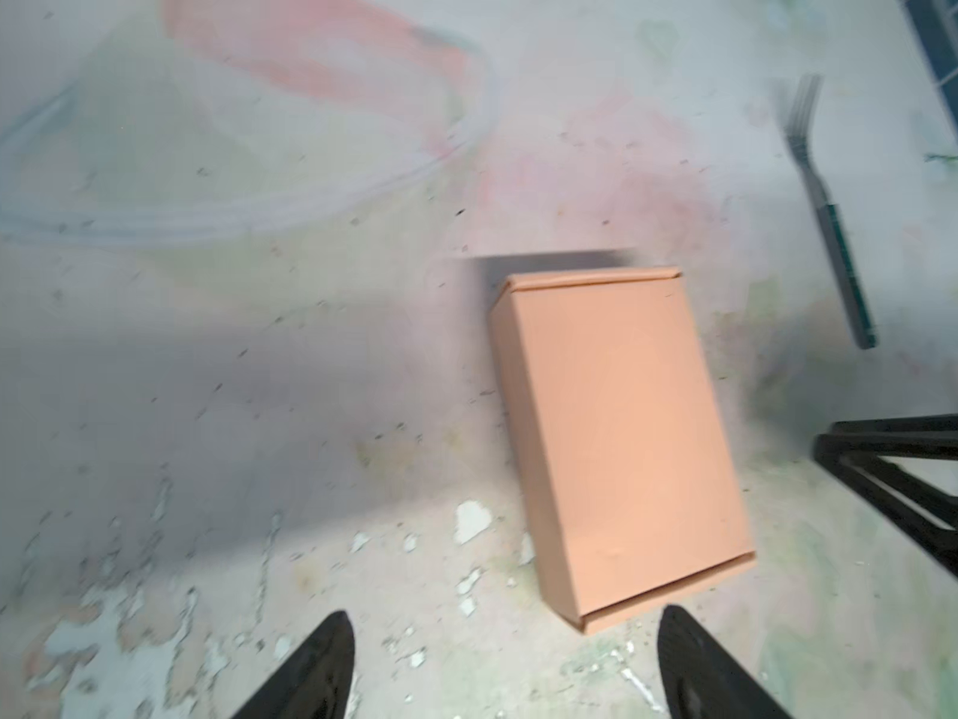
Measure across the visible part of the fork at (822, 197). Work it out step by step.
Actual size ~ 23.3 cm
Edge pixels: (798, 85), (852, 337)
Apparent size = sqrt((852 - 798)**2 + (337 - 85)**2) = 258 px
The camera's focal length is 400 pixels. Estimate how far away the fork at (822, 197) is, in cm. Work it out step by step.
Distance = focal length * actual size / apparent size = 400 * 23.3 / 258 = 36.1 cm
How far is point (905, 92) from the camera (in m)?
0.44
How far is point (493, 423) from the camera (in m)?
0.22
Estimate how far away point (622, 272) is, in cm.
21.6
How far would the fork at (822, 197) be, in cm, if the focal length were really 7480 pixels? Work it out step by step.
Distance = focal length * actual size / apparent size = 7480 * 23.3 / 258 = 675.5 cm
